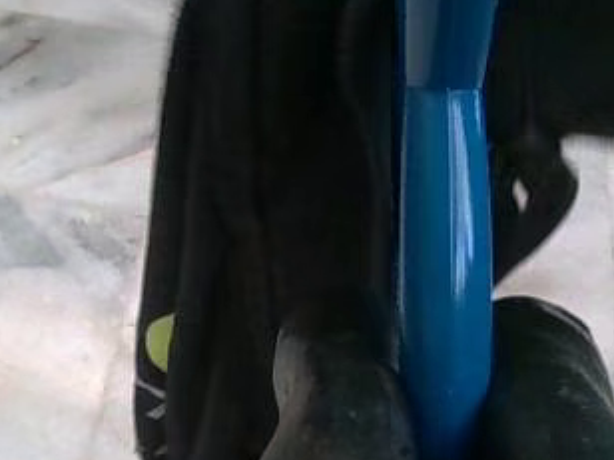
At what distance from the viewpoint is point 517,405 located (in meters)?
0.068

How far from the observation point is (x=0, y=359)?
87.2 cm

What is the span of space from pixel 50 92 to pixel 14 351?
37.8 centimetres

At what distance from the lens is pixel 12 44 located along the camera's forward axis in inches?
44.86

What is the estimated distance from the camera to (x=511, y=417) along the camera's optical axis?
0.219 feet

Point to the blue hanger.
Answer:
(443, 216)

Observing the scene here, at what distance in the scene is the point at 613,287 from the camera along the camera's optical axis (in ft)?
3.417

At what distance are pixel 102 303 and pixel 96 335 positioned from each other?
41mm

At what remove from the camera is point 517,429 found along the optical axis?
6.5 centimetres

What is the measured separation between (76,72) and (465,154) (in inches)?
43.69

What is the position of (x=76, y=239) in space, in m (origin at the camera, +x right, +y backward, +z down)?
(-0.267, -0.970, 0.014)

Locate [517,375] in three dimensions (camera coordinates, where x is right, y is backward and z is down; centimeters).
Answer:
(1.9, -7.2, 1.3)

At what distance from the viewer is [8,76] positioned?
1104 mm

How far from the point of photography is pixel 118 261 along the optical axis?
0.959 meters
